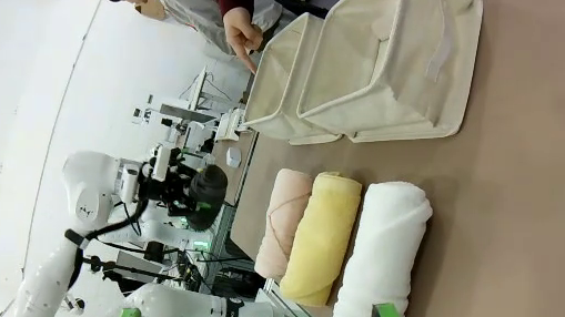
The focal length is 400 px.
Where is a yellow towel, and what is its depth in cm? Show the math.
Location: (325, 226)
Edges: (302, 304), (341, 177)
Span in pixels = sqrt((341 - 302)^2 + (304 - 177)^2) = 133 px
Real span: about 20.9 cm
Depth = focal length * real span / span in pixels = 400 * 20.9 / 133 = 62.9 cm
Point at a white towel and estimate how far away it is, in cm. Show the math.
Location: (396, 210)
Edges: (348, 260), (410, 277)
Span in pixels = sqrt((410 - 348)^2 + (277 - 260)^2) = 64 px
Real span: about 7.7 cm
Depth = focal length * real span / span in pixels = 400 * 7.7 / 64 = 48.1 cm
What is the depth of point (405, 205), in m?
0.440
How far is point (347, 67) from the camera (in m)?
0.694
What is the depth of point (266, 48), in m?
0.933
